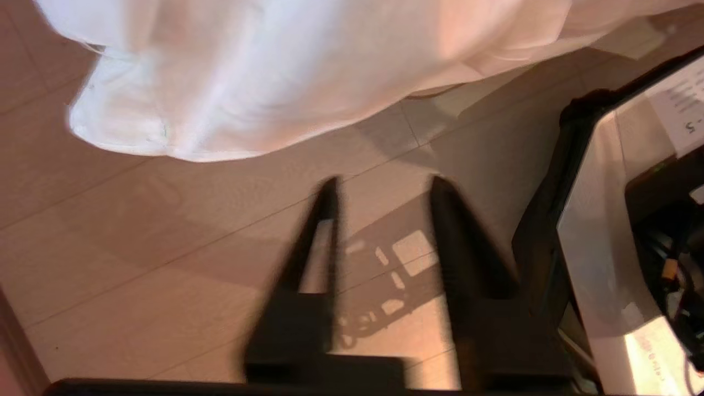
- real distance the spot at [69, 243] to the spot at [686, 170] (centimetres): 102.6
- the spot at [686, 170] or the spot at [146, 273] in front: spot at [686, 170]
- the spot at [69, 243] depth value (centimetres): 71.2
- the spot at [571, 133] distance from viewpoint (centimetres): 47.5
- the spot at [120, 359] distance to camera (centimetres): 73.7
